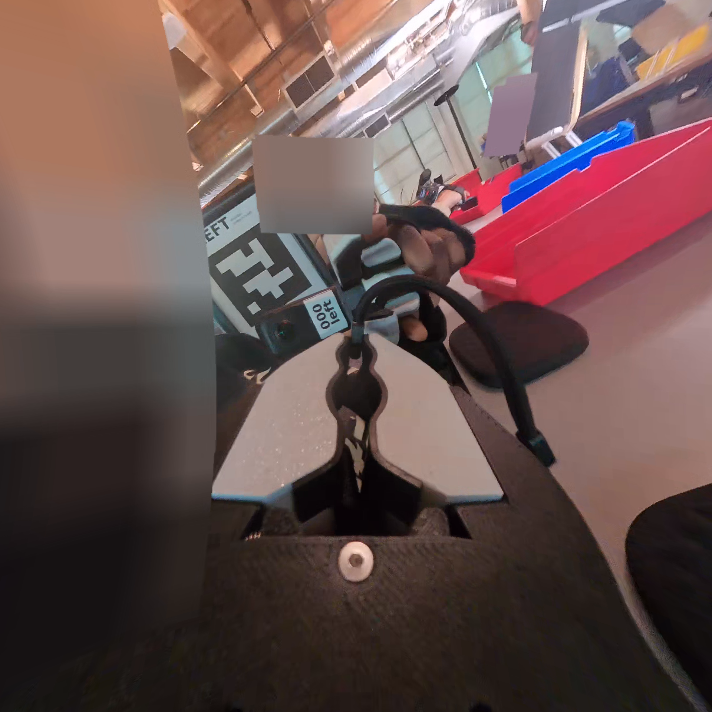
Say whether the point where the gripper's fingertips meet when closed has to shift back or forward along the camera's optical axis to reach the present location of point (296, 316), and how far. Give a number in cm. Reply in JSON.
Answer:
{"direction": "forward", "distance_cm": 12.4}

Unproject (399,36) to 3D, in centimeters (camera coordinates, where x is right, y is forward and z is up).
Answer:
(54.4, 369.7, 395.0)

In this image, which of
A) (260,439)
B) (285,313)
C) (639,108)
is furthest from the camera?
(639,108)

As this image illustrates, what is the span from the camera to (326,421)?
0.269ft

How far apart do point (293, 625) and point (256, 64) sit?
5.669 metres

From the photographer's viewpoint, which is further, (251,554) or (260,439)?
(260,439)

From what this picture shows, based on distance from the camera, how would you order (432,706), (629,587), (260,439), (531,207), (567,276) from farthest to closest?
(531,207), (567,276), (629,587), (260,439), (432,706)

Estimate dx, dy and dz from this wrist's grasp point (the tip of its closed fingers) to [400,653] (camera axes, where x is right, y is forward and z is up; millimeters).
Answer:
(6, -104, -49)

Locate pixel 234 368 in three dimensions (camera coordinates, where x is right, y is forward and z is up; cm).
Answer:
(-16.7, 41.0, -1.8)

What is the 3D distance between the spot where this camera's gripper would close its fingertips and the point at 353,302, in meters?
0.100

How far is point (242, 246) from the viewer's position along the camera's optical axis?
0.573 meters

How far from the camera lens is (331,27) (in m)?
3.925

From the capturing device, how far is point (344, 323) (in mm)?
279

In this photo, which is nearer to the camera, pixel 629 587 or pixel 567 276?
pixel 629 587

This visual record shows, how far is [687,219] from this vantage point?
38.9cm

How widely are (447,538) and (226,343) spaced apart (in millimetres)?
450

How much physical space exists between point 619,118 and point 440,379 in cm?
353.5

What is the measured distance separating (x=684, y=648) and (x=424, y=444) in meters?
0.164

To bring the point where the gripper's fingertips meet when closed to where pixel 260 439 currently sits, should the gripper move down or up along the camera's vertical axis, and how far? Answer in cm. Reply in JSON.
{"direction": "down", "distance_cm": 3.0}

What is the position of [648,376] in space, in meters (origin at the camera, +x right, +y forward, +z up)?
(0.245, 0.250, -0.017)

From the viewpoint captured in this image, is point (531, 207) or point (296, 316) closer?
point (296, 316)

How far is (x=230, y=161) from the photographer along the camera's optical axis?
4.162 metres

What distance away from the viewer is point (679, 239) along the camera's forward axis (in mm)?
379

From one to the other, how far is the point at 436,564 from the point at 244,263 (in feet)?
2.022

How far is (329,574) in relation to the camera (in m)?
0.048

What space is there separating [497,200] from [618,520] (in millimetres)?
1479

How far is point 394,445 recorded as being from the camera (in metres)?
0.075
